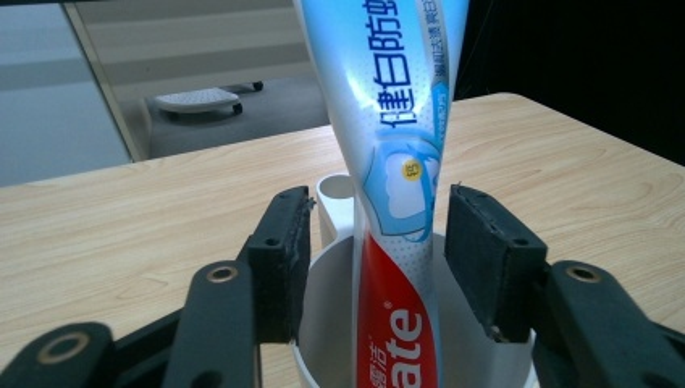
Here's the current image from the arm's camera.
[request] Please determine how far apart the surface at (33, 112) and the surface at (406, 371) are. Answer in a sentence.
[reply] I get 155.6 centimetres.
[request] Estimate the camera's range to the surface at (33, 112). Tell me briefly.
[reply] About 117.6 centimetres.
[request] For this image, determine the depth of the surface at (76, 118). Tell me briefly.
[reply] 123.6 centimetres.
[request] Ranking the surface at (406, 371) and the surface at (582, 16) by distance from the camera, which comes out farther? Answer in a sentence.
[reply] The surface at (582, 16) is farther.
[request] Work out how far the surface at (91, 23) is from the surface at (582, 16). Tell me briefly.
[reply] Just about 157.7 centimetres.
